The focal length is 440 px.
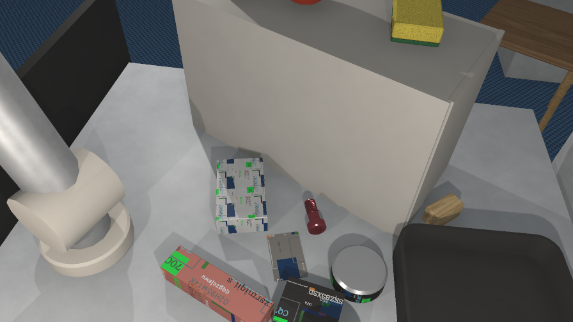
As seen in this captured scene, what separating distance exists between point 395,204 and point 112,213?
458mm

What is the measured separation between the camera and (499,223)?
77.7 centimetres

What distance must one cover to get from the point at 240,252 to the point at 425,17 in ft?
1.483

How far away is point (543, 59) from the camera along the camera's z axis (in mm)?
1714

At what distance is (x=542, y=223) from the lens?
0.780 metres

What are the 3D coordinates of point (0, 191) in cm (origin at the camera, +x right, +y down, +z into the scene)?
(-45.3, 4.8, 70.5)

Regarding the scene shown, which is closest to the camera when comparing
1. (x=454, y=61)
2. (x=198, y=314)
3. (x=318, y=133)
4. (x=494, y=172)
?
(x=454, y=61)

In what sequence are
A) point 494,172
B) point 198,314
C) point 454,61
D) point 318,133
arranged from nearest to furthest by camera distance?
1. point 454,61
2. point 198,314
3. point 318,133
4. point 494,172

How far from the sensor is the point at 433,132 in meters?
0.575

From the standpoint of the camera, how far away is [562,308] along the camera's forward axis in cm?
65.3

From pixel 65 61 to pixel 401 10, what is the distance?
608mm

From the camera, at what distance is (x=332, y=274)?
669 mm

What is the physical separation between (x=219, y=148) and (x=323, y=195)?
235 mm

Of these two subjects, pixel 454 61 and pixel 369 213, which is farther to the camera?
pixel 369 213

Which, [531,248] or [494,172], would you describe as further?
[494,172]

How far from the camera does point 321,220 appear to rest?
73.8 cm

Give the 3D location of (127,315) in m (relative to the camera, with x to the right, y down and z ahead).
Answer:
(-0.231, 0.226, 0.647)

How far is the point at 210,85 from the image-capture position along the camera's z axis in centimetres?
80.8

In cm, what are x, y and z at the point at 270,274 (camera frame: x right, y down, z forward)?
(-2.6, 17.9, 69.8)

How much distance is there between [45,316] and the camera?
2.109ft

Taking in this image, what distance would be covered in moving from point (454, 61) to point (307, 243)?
1.184 ft

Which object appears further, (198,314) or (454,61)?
(198,314)

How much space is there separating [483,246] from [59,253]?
0.668m
